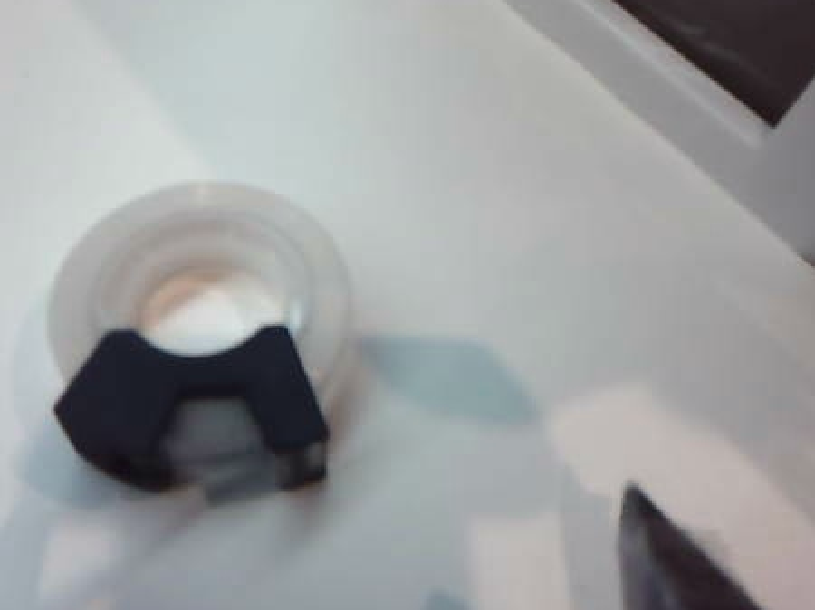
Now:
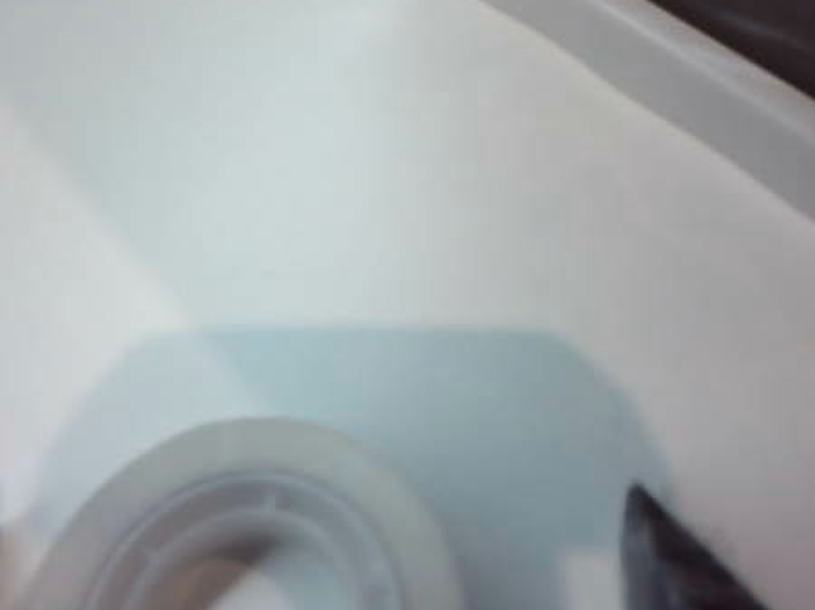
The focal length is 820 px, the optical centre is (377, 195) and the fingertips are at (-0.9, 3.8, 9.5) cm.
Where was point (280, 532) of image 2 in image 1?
[234, 257]
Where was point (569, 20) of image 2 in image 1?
out of view
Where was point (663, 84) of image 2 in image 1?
[553, 13]
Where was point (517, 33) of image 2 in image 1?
out of view
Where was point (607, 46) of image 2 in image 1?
out of view
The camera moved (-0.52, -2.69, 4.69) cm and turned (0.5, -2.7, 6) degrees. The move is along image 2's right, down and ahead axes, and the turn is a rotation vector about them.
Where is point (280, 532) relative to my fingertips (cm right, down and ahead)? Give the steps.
In image 1: (234, 257)
Lens distortion: small
Without the rotation = (234, 257) rotated by (-0.5, 2.7, -6) degrees = (281, 276)
Shift in y = 276 - 532 = -256 px
Pixels from centre = 276 - 195 = 81 px
Depth = (focal length · move down - pixels from centre · move ahead) / shift = (820 · (-2.69) - 81 · 4.69) / (-256) = (-2205.8 - 379.89) / (-256) = -2585.69 / (-256) = 10.1 cm
Right of the camera = (x - centre x) · depth / focal length = (280 - 377) · 10.1 / 820 = -1.2 cm
Down from the camera = (y - centre y) · depth / focal length = (532 - 195) · 10.1 / 820 = 4.2 cm
Offset = (right, down, depth) - fingertips = (-1.2, 4.2, 10.1) - (-0.9, 3.8, 9.5) = (-0.3, 0.4, 0.6) cm
Is that point where the fingertips would close? yes
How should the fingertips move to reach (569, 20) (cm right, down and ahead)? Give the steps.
In image 1: out of view, so can't triangulate
Estimated depth ≈ 14.9 cm
Right of the camera = (x - centre x) · depth / focal length = (569 - 377) · 14.9 / 820 = 3.5 cm
Down from the camera = (y - centre y) · depth / focal length = (20 - 195) · 14.9 / 820 = -3.2 cm
Offset = (right, down, depth) - fingertips = (3.5, -3.2, 14.9) - (-0.9, 3.8, 9.5) = (4.4, -7.0, 5.4) cm
Is that point where the fingertips would close? no
